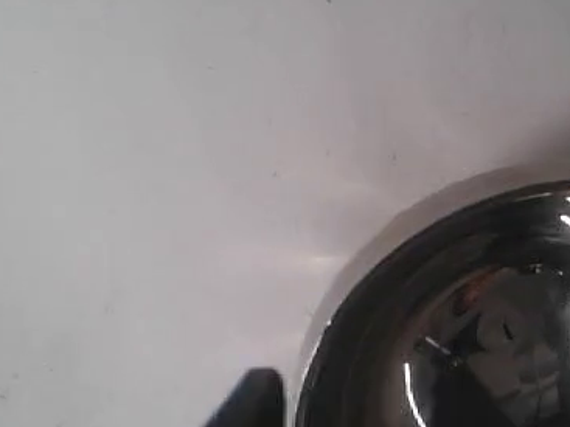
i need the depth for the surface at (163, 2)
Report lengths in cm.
Looks like 20.0 centimetres.
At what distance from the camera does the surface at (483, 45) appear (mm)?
It's about 203 millimetres away.
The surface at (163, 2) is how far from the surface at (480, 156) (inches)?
About 3.7 inches, straight-line.
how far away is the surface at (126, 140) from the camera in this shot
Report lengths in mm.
I'd say 210 millimetres.
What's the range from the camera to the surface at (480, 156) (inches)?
I'd say 8.3 inches.
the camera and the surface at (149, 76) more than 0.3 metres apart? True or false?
false
